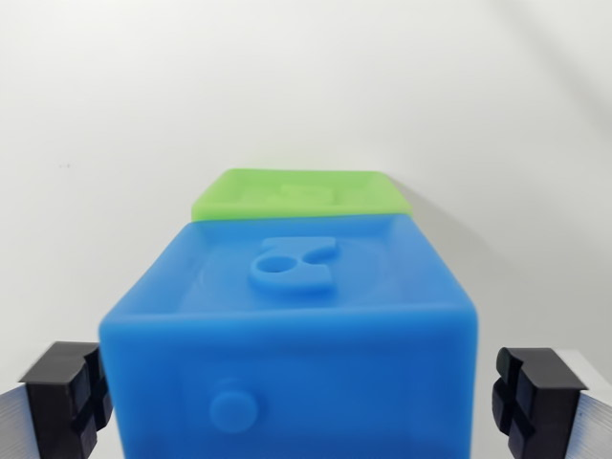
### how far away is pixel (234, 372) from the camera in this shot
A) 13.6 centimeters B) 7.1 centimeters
B

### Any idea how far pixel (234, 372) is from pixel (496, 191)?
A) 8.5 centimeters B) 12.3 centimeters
B

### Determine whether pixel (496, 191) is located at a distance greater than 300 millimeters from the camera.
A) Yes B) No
B

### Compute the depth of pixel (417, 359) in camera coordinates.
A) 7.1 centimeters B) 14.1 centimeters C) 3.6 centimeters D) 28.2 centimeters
A

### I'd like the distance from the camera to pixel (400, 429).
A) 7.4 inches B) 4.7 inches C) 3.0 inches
C

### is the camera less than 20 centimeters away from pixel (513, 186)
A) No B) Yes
B

